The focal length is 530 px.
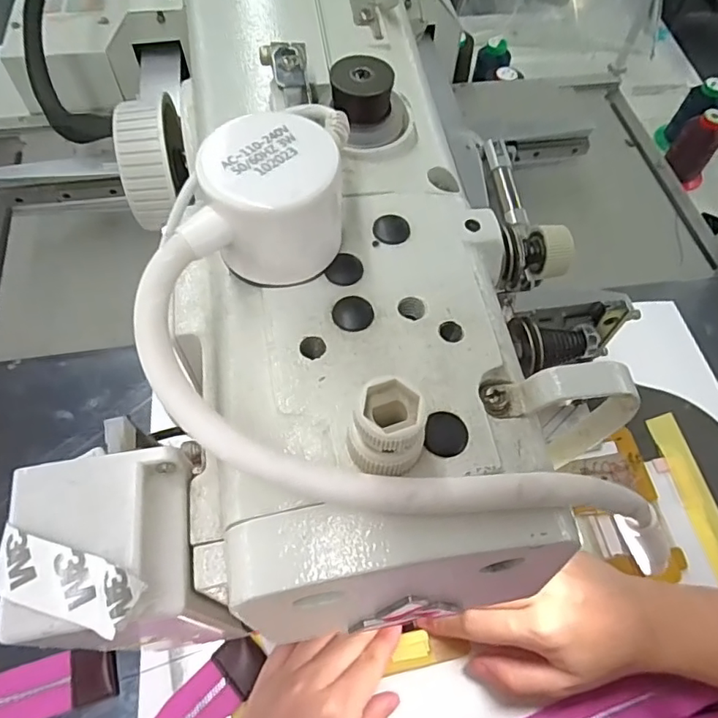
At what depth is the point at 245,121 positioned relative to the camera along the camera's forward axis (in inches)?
6.02

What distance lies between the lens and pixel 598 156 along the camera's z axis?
573 millimetres

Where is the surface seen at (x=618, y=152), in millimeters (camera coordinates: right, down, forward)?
(286, -228, 589)

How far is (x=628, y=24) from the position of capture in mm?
797

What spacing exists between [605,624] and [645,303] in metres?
0.29

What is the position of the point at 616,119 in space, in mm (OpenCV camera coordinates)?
(303, -281, 628)

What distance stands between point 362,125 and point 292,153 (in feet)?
0.21

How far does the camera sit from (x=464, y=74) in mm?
746

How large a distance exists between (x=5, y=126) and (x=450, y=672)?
2.291 ft

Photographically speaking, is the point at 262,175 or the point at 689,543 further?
the point at 689,543

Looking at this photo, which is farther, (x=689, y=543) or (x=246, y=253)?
(x=689, y=543)

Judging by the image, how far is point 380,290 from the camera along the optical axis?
165 millimetres

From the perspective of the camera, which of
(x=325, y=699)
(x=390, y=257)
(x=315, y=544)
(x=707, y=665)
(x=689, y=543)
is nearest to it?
(x=315, y=544)

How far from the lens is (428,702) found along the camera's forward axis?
33.2 cm

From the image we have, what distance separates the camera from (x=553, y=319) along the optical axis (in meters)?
0.36

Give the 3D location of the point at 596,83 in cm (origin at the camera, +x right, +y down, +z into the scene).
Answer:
(29.0, -33.6, 65.2)

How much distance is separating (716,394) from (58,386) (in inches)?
21.16

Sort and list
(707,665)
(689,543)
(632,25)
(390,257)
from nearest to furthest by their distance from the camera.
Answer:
(390,257), (707,665), (689,543), (632,25)

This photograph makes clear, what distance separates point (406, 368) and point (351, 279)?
0.114ft

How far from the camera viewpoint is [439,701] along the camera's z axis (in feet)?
1.09

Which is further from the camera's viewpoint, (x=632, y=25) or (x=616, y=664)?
(x=632, y=25)

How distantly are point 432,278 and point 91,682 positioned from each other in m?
0.34

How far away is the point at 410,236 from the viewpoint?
0.578 feet
